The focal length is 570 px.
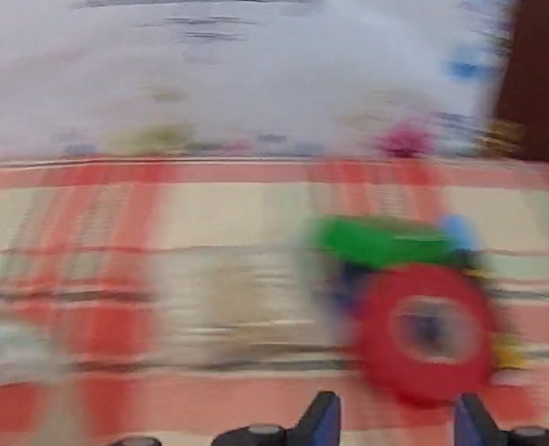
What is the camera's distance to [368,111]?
0.445 metres

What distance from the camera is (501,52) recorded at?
42.4 centimetres

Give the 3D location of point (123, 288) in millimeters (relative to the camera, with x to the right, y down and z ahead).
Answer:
(-84, 34, 308)

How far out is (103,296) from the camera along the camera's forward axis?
30.2cm

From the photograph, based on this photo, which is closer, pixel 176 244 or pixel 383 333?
pixel 383 333

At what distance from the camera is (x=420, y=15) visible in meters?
0.405

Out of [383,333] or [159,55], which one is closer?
[383,333]

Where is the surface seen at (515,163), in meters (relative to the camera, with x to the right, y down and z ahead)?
(0.205, -0.054, 0.460)

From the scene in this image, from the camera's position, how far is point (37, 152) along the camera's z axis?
441 millimetres

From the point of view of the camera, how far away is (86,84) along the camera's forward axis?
1.353ft

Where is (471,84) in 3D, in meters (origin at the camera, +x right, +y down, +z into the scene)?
(0.156, -0.115, 0.438)

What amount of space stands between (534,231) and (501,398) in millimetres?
162

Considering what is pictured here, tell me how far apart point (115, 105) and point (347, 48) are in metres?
0.181

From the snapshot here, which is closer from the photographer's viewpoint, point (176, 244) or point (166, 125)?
point (176, 244)

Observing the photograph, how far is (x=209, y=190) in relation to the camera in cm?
39.3

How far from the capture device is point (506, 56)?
1.396ft

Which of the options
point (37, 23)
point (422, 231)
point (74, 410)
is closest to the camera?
point (74, 410)

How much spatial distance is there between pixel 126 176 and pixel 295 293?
18.4 centimetres

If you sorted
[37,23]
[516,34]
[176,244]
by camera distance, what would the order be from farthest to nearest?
1. [516,34]
2. [37,23]
3. [176,244]

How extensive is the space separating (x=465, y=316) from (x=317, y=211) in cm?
13.9

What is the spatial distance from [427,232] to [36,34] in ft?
1.023

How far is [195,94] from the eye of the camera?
1.399ft

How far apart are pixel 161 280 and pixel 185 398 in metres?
0.084
